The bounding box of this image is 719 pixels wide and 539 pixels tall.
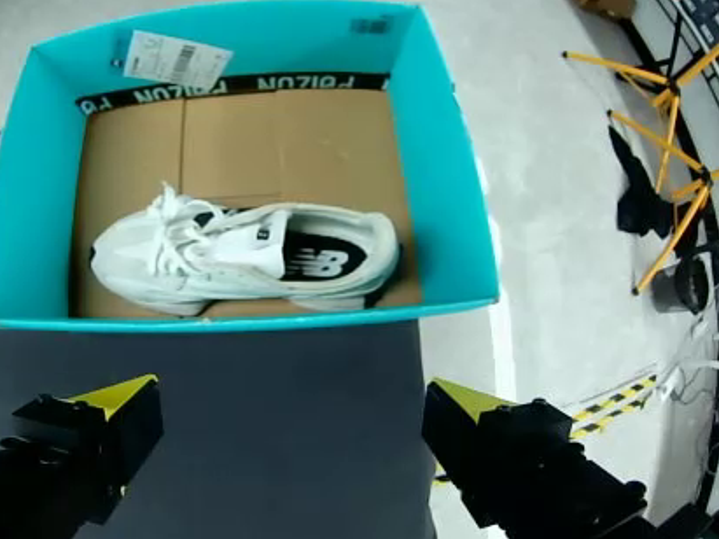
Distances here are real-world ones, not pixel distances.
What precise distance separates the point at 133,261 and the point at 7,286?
12.6 cm

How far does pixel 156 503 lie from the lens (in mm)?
307

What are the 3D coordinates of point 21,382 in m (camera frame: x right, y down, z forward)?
(-0.397, 0.147, 0.293)

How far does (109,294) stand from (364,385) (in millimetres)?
291

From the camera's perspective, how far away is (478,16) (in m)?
1.55

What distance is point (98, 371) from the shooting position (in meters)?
0.32

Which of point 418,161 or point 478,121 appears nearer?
point 418,161

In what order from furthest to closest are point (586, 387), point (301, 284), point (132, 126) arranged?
point (586, 387) > point (132, 126) > point (301, 284)

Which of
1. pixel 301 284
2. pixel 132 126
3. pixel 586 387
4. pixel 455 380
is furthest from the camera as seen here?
pixel 586 387

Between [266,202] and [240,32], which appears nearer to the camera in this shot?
[240,32]

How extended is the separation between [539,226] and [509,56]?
34.71 inches

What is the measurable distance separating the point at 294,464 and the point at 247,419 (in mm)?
71

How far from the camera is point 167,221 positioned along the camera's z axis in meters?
0.28

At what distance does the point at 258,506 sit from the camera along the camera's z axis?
1.085ft

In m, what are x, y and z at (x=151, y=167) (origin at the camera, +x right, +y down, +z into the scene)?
(-0.235, -0.118, 0.364)

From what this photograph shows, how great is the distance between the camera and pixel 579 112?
5.064ft

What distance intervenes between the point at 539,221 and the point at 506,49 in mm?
907

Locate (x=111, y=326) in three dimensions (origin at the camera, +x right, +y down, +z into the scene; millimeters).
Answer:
(-156, 39, 196)

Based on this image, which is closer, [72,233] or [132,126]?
[72,233]

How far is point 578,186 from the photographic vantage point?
1447 mm

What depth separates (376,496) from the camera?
35.6 centimetres

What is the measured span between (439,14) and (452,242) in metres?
1.75

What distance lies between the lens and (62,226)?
1.011 feet
